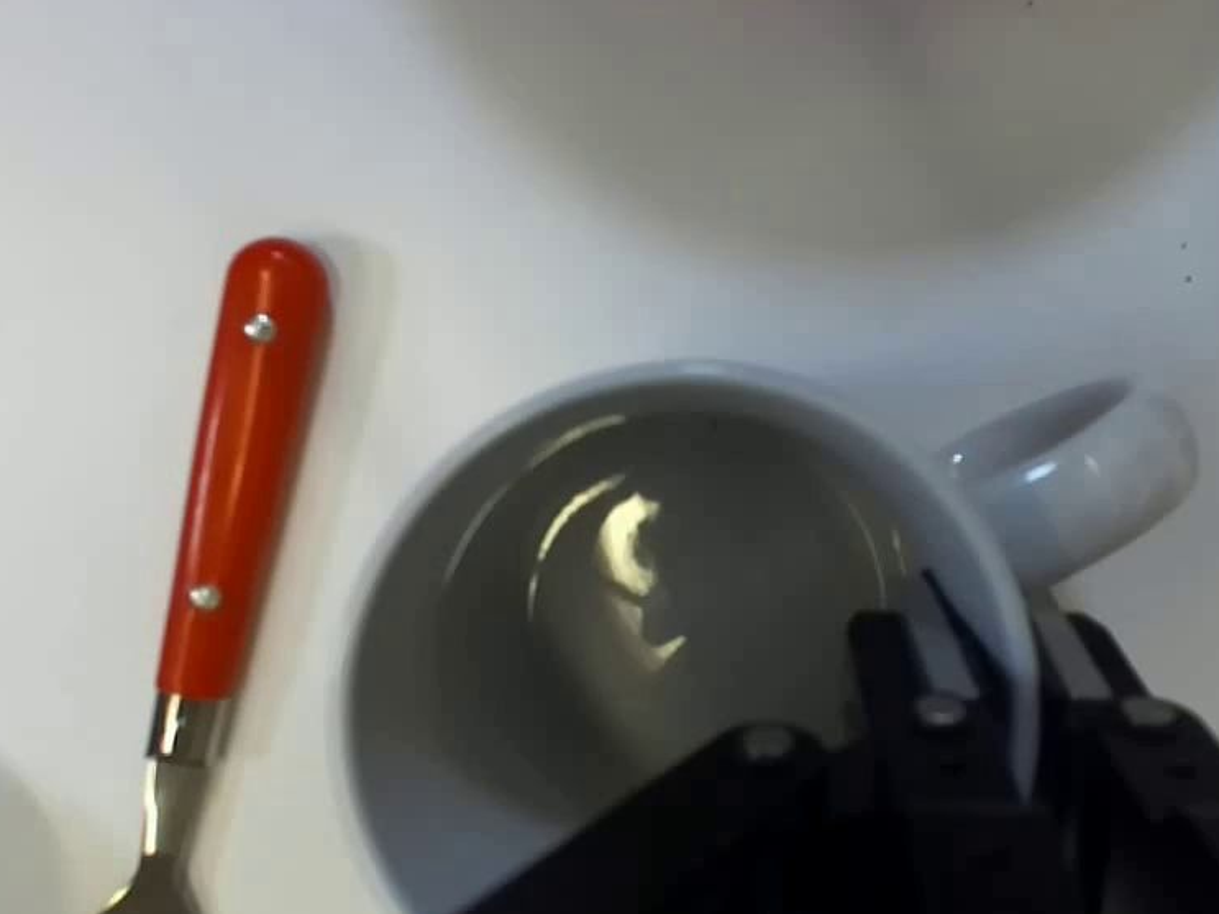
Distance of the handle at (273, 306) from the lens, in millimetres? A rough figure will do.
219 mm.
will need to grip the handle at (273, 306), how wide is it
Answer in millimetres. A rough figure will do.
17 mm.
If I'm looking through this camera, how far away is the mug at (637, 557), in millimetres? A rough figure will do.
207 mm.
